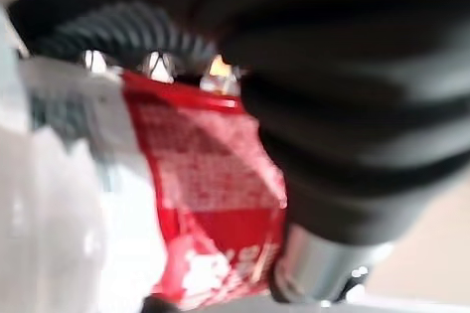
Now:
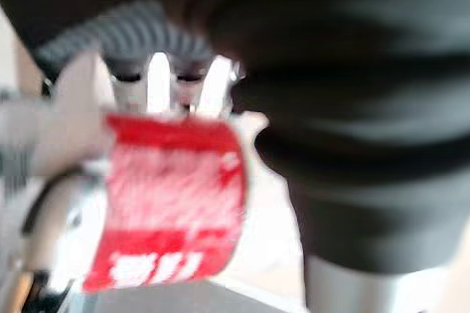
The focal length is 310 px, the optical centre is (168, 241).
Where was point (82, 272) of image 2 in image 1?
moved
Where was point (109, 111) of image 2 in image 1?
moved
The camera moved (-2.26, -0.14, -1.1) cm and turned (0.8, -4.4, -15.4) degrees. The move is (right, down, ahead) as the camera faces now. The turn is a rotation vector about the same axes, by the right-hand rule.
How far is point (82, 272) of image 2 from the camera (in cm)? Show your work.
Same point in image 1: it moved, so can't triangulate
Depth by eye ≈ 9.7 cm
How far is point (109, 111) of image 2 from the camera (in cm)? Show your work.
Same point in image 1: it moved, so can't triangulate
Depth by eye ≈ 8.9 cm
